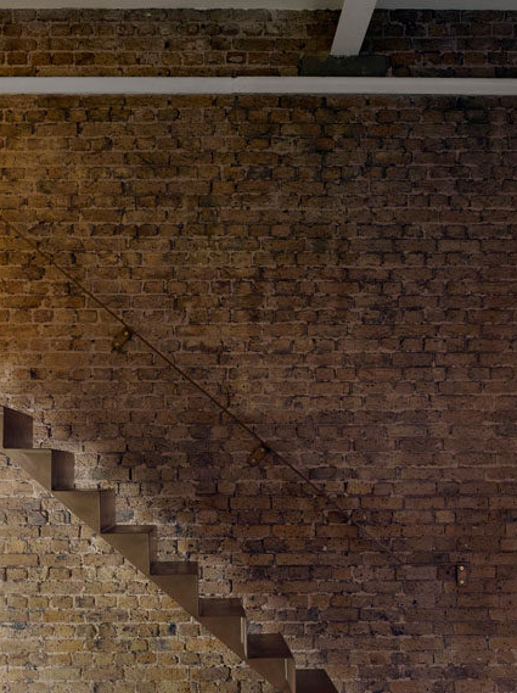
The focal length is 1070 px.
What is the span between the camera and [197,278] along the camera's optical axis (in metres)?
6.45

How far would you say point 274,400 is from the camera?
253 inches

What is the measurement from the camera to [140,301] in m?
6.41

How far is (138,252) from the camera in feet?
21.1

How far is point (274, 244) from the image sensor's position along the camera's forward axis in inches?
256

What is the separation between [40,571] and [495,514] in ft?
9.00

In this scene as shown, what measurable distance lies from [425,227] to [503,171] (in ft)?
1.94

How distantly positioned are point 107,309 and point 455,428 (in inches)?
86.9

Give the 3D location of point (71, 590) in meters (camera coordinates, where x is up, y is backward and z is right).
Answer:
(-1.45, -6.28, -1.12)

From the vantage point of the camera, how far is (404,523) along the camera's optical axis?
6.42 meters

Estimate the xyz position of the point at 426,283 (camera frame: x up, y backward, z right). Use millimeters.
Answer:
(379, -6546, 1011)

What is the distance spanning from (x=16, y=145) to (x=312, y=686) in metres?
3.58

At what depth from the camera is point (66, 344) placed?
6.37m

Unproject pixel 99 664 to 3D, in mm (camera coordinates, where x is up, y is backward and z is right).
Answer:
(-1884, -6251, -945)

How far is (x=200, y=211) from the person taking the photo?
255 inches

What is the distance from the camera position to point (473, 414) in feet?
21.3

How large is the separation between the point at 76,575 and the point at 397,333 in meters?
2.41

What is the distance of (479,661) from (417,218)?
2.68m
